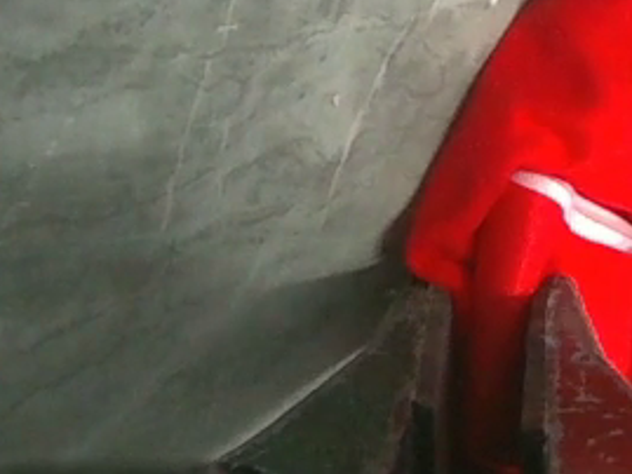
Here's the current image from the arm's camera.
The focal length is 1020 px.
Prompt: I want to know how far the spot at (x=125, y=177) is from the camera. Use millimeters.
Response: 106 millimeters

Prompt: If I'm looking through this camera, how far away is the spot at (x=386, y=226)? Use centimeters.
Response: 13.8 centimeters

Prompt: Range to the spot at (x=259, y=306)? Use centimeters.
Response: 13.0 centimeters

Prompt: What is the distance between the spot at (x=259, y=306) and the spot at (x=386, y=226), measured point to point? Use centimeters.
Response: 2.0 centimeters

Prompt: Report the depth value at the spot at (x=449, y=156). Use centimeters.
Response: 13.7 centimeters

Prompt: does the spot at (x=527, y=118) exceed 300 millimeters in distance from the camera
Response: no

